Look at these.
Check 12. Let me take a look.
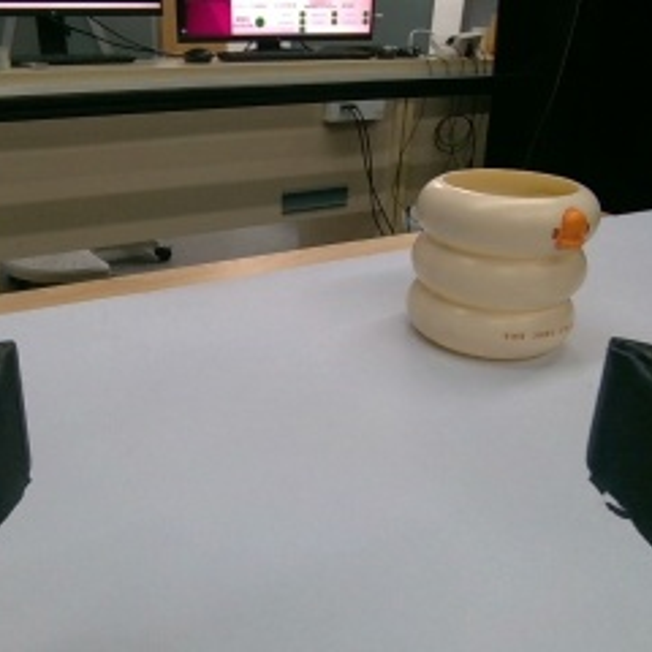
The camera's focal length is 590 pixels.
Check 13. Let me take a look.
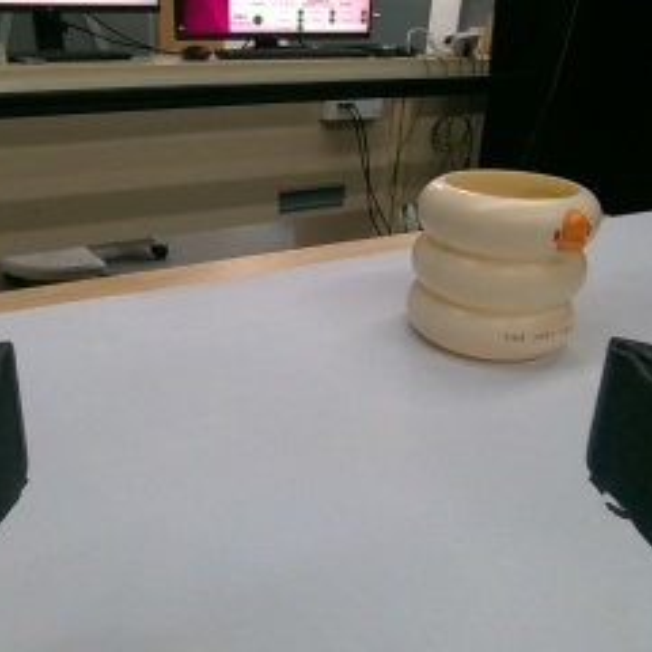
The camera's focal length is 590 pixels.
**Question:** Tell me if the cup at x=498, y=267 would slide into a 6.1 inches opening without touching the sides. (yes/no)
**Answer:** yes

